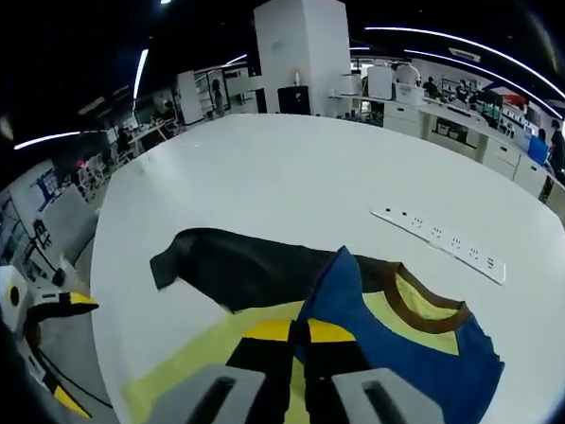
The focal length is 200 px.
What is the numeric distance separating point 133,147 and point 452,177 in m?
5.70

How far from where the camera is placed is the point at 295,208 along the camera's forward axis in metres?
0.39

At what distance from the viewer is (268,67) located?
96.78 inches

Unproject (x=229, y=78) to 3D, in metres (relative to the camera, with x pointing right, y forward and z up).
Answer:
(-1.702, 5.075, 4.206)

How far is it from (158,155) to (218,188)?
0.82 m

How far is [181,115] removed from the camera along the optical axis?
16.281 ft

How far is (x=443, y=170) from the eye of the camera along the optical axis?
0.44 meters

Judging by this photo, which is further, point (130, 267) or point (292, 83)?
point (292, 83)

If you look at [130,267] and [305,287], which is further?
[130,267]

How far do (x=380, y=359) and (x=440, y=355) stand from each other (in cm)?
7.8

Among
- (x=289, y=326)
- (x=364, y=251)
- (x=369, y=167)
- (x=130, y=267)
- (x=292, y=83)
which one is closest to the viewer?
(x=289, y=326)

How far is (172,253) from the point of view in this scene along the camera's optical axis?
0.33 m

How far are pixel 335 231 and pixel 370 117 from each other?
8.536ft

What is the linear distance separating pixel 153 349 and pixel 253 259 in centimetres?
21.0

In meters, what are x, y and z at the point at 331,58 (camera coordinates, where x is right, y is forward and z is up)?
(0.643, 2.145, 2.197)

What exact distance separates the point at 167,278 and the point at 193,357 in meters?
0.15

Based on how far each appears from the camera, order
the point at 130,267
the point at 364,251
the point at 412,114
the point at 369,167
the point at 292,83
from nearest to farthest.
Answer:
the point at 364,251 → the point at 130,267 → the point at 369,167 → the point at 412,114 → the point at 292,83

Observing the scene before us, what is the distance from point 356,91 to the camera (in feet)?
6.52

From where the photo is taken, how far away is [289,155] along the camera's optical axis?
603 mm

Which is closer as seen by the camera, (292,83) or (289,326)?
(289,326)

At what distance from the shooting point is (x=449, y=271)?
215 mm

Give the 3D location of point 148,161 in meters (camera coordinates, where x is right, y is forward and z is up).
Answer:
(-0.802, 0.971, 0.315)

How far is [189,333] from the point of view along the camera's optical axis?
0.21m
